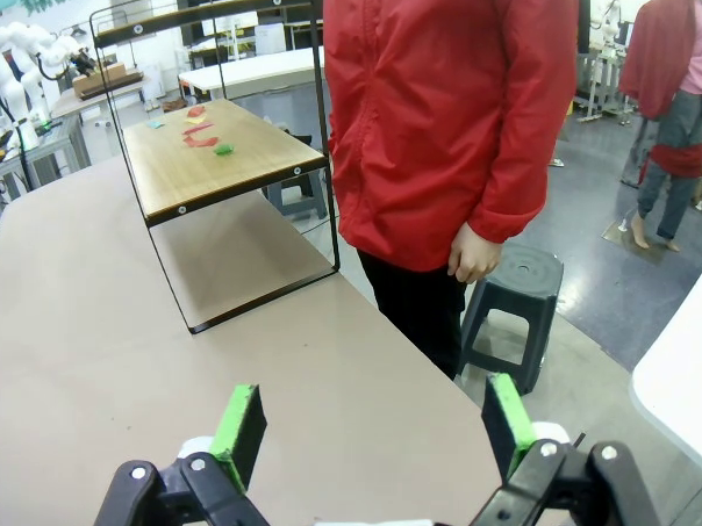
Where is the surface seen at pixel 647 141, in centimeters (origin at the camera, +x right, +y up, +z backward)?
(210.3, 87.6, -234.8)

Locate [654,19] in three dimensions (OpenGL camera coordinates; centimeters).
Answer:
(140.2, 114.1, -131.8)

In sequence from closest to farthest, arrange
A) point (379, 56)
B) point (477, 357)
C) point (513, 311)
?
point (379, 56), point (513, 311), point (477, 357)

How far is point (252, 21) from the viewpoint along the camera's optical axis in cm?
476.7

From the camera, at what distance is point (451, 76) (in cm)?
48.6

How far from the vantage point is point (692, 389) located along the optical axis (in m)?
0.340

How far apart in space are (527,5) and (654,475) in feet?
4.367

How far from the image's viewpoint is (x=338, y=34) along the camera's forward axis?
1.900ft

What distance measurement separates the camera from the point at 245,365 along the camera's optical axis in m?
0.431

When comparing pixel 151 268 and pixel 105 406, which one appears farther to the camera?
pixel 151 268

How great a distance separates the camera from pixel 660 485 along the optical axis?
2.946ft

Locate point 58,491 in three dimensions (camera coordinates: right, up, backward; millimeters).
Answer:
(-291, -225, -296)

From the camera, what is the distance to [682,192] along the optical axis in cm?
166.7

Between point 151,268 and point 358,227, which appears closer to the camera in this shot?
point 151,268

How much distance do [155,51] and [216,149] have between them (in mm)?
5635

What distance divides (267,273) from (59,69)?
6.991 ft

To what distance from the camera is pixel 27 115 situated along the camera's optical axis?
1654mm

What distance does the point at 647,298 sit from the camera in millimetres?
1619

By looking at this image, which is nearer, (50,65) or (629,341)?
(629,341)

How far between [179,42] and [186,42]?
0.331 feet

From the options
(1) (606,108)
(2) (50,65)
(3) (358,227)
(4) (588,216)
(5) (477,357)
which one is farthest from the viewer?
(1) (606,108)

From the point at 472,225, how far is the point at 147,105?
17.719ft

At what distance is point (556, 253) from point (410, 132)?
171.0cm
